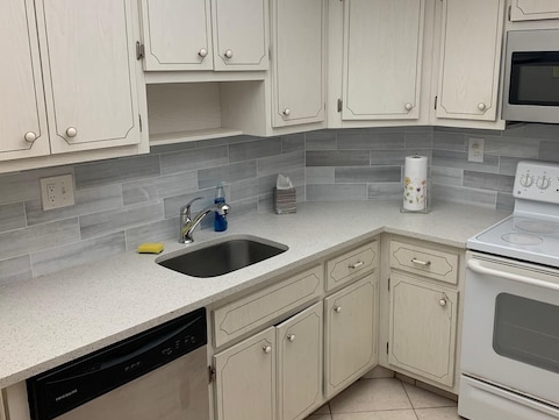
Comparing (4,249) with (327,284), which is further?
(327,284)

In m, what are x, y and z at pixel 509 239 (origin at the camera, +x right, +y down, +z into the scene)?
(0.96, 0.12, 2.38)

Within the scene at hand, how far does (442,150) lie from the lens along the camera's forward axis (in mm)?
3072

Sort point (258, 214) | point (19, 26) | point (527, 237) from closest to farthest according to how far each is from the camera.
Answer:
1. point (19, 26)
2. point (527, 237)
3. point (258, 214)

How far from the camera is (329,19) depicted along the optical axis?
2614 millimetres

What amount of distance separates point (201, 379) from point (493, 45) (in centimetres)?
181

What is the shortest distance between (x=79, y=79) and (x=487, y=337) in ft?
6.13

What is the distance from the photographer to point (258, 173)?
2891mm

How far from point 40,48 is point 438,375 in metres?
2.13

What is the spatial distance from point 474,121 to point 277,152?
98cm

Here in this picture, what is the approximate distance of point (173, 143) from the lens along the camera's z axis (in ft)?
7.86

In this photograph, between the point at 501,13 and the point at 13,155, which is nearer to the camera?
the point at 13,155

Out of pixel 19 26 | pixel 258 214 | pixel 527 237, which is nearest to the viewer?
pixel 19 26

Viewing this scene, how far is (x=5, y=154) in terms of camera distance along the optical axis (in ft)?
5.52

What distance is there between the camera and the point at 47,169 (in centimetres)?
209

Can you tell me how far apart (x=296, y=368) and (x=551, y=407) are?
1.05 metres

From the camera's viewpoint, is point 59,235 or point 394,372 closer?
point 59,235

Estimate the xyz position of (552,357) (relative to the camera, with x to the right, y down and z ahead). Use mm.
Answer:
(1100, 595, 2286)

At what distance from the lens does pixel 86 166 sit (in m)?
2.21

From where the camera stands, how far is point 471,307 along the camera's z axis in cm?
245

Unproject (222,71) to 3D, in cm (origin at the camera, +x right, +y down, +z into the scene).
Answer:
(-22, -53, 224)

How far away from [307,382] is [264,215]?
836 millimetres

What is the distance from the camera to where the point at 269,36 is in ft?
7.79
